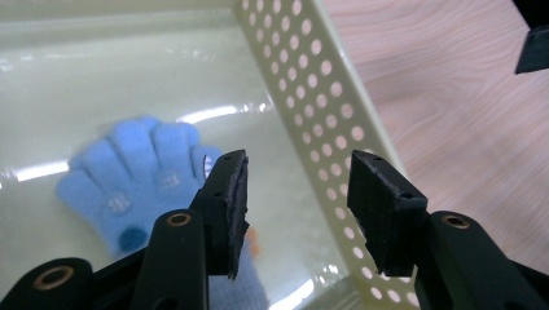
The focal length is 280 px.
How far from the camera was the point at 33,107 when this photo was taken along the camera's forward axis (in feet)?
0.55

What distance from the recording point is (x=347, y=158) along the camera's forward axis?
0.596 ft

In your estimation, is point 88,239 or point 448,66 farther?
point 448,66

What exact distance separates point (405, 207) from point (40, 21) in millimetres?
234

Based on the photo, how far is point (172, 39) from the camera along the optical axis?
215mm

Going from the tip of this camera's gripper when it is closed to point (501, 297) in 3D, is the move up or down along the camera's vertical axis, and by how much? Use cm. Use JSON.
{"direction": "down", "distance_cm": 1.6}

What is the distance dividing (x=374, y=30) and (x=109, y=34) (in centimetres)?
26.5

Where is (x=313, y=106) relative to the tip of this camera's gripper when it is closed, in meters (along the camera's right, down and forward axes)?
(0.017, -0.041, 0.081)

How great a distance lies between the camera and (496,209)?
1.011 ft

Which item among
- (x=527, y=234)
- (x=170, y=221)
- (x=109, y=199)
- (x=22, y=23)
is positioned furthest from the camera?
(x=527, y=234)

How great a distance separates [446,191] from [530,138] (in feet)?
0.66

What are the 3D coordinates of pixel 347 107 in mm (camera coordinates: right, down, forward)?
(44, -29, 169)

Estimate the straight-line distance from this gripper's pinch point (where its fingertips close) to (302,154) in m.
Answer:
0.11

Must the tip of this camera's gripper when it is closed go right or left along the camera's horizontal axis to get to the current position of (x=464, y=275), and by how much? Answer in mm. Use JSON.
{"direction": "right", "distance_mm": 25}

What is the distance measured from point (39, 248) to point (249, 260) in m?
0.11

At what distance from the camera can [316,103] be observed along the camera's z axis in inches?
7.51

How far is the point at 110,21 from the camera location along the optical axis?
198mm

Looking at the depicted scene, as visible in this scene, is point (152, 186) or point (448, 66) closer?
point (152, 186)

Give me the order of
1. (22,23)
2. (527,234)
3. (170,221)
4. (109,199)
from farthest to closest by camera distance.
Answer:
(527,234), (22,23), (109,199), (170,221)

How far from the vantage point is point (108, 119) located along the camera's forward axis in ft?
0.60

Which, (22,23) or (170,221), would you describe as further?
(22,23)

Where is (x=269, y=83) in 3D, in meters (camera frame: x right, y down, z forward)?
(-0.004, -0.059, 0.228)

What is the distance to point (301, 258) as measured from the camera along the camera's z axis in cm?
20.6

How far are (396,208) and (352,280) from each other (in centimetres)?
16.6

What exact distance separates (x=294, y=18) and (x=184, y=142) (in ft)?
0.36

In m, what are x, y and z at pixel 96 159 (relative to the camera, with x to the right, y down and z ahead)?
(-0.102, 0.002, 0.160)

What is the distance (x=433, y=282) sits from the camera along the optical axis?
6.5 cm
